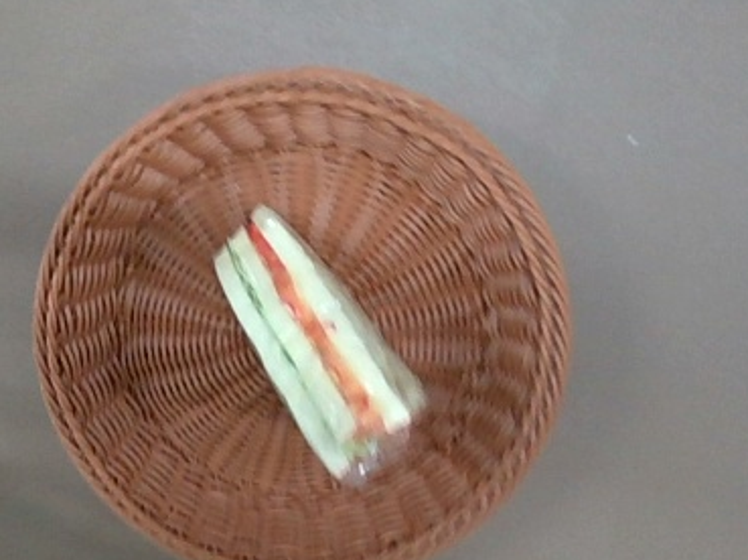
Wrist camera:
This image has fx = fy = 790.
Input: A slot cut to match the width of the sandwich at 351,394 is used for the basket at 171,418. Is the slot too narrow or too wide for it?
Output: too narrow
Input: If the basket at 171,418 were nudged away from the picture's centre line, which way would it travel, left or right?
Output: left
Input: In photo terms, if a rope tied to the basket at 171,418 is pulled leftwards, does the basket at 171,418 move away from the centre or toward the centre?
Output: away from the centre
